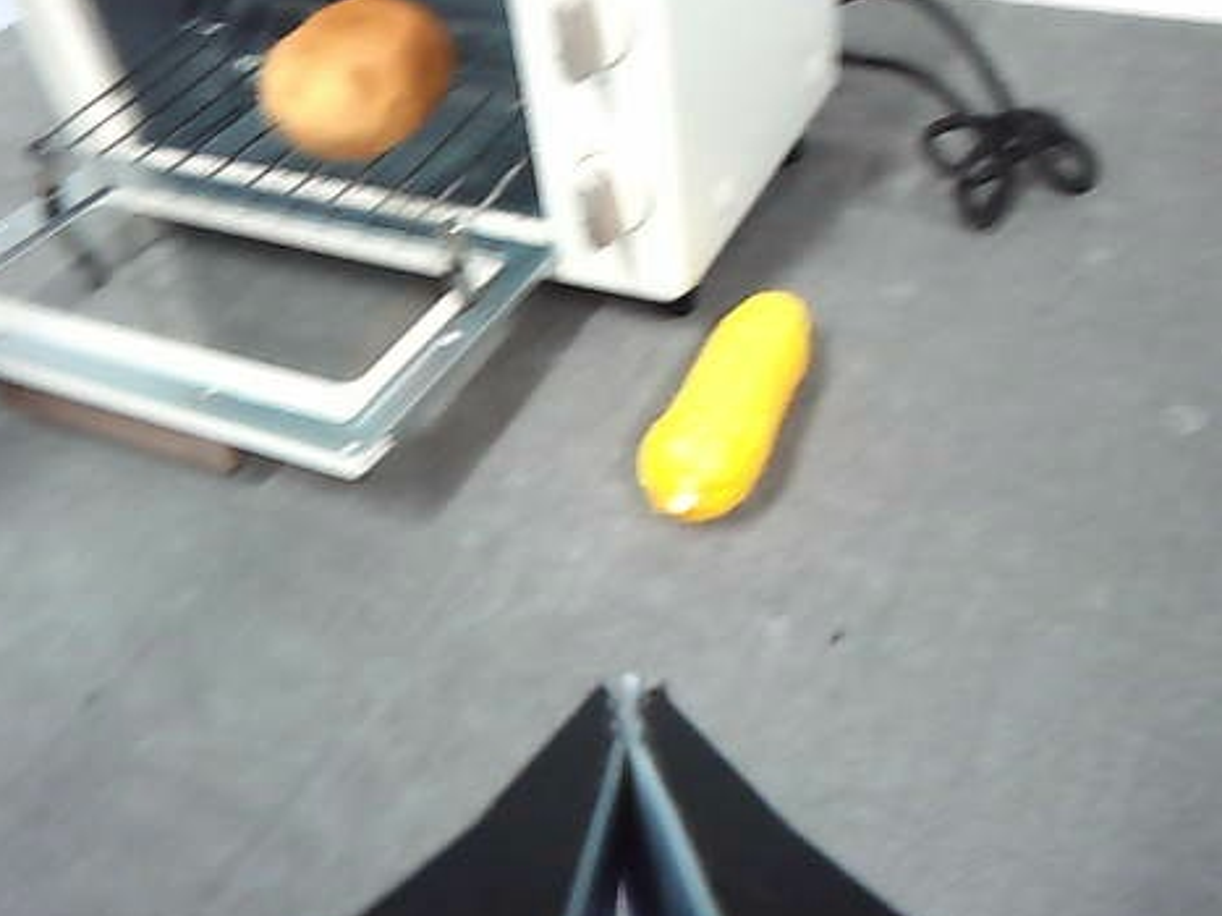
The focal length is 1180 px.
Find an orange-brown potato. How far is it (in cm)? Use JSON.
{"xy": [357, 71], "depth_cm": 49.7}
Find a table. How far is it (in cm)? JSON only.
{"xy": [1142, 592], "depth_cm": 42.6}
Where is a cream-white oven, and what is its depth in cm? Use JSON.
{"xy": [707, 17], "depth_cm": 47.2}
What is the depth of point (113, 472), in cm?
53.0
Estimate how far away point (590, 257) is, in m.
0.534
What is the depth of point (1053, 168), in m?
0.603
